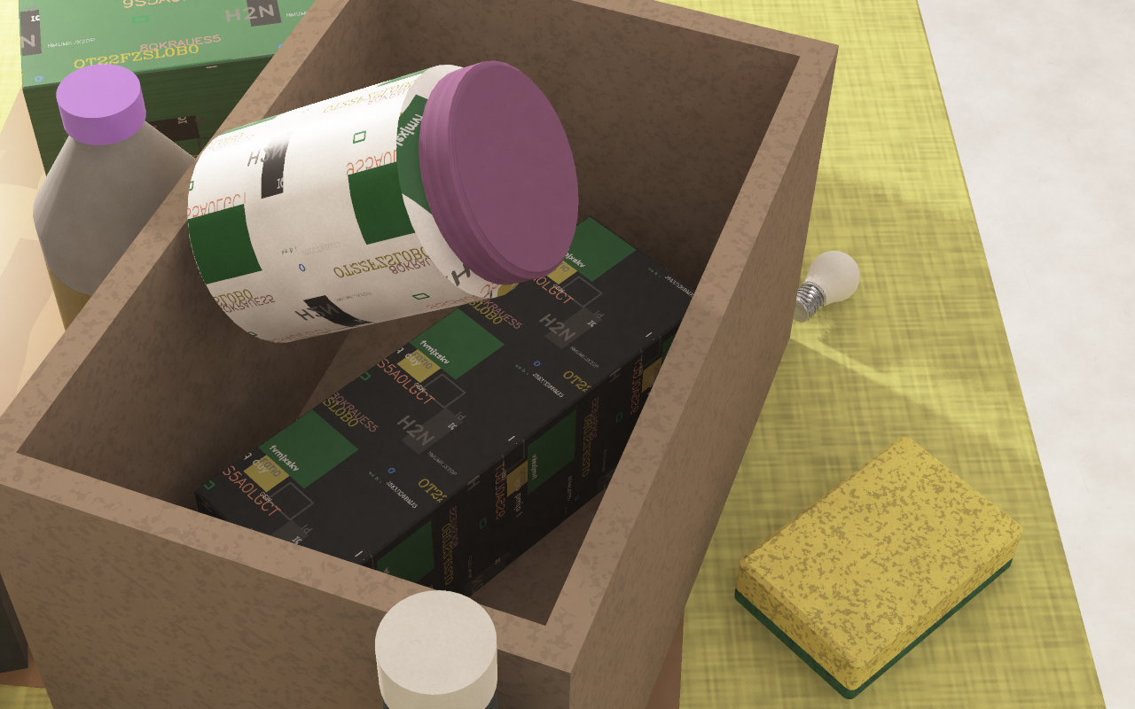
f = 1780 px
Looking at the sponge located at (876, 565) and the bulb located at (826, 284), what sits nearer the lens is the sponge.
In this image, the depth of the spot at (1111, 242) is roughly 72.4 in.
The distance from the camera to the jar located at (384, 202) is 22.2 in.
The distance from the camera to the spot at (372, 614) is 20.4 in.
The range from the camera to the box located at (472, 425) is 26.7 in.
